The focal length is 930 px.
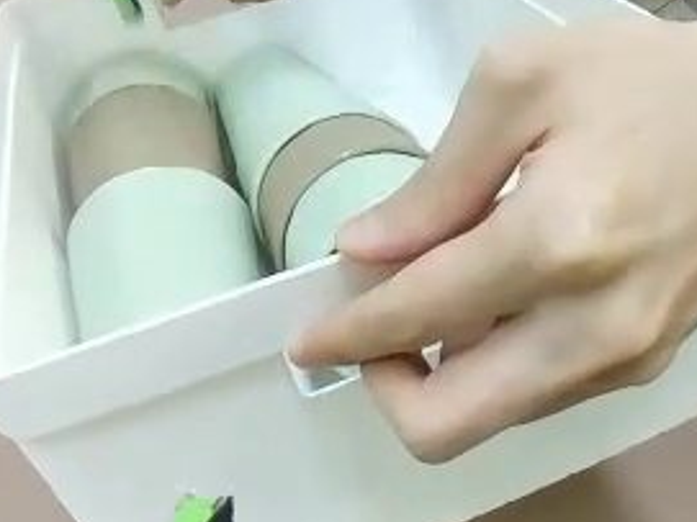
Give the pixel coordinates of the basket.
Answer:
(21, 237)

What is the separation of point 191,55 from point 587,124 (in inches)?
14.72

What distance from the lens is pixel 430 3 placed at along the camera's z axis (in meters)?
0.528

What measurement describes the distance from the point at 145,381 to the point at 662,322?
0.486ft

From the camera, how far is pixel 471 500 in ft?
1.147

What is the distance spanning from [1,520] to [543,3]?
40.9cm

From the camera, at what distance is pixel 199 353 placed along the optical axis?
265mm

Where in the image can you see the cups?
(150,194)

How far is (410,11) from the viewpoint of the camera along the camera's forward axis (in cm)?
55.2

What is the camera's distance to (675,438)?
20.30 inches

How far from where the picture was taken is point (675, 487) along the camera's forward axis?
494 millimetres

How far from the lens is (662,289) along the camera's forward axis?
0.639 ft

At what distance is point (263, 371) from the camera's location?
0.280 m

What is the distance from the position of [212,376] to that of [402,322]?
0.269 ft

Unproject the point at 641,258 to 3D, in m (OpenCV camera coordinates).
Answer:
(0.063, 0.000, 0.193)

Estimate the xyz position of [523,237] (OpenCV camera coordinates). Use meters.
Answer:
(0.037, -0.005, 0.194)
